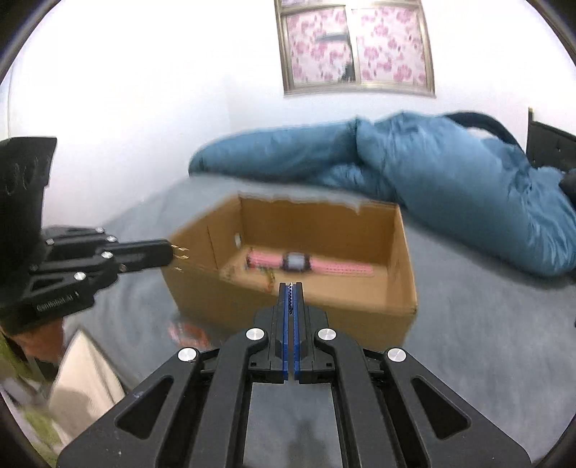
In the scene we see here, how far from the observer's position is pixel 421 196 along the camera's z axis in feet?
1.40

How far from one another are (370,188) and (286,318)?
2.091ft

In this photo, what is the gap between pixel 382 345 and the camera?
0.18 metres

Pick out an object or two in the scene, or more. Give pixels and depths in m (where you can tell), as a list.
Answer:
- pink watch (298,262): 0.374 m
- open cardboard box (403,288)
- blue duvet (449,194): 0.355 m

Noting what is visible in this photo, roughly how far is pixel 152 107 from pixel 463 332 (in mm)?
2039

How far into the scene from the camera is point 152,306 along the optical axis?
0.981 ft

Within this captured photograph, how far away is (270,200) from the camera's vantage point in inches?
15.60

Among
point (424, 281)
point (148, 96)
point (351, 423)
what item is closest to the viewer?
point (351, 423)

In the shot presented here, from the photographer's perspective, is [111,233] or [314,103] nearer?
[111,233]

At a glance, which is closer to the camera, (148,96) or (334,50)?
(148,96)

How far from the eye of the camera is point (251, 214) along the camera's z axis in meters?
0.42

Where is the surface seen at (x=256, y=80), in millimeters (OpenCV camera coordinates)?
(-378, -1555, 1780)

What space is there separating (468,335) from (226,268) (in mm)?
419

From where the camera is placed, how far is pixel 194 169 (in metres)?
1.06

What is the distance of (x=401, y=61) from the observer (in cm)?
130.0

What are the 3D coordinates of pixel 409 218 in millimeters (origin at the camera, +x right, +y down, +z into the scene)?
(306, -49, 530)

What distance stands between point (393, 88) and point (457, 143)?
1.59 metres

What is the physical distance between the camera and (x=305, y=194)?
2.373ft
